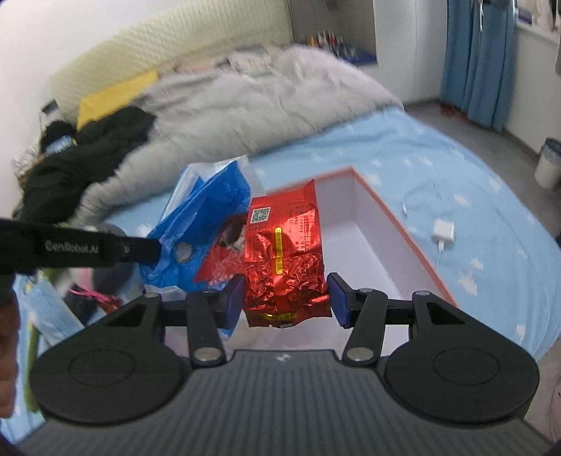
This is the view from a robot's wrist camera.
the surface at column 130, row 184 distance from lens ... 0.55 m
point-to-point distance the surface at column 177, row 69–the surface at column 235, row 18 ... 0.52 m
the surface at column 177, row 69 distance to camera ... 1.40 m
